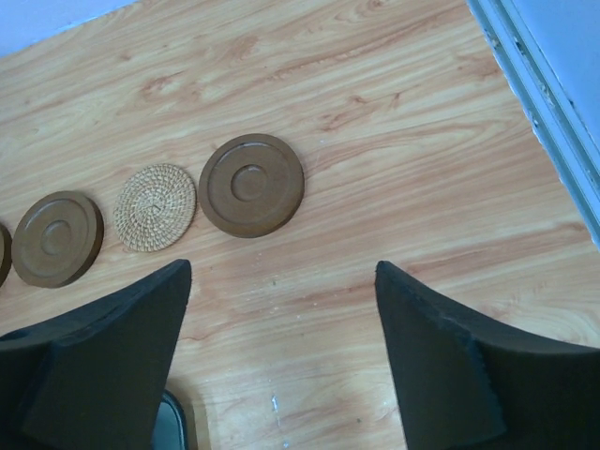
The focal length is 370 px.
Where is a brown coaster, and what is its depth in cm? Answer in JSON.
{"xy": [57, 243], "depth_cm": 39.8}
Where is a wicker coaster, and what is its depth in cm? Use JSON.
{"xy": [155, 208], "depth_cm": 38.6}
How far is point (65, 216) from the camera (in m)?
0.405
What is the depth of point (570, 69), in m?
0.350
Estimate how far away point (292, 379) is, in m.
0.315
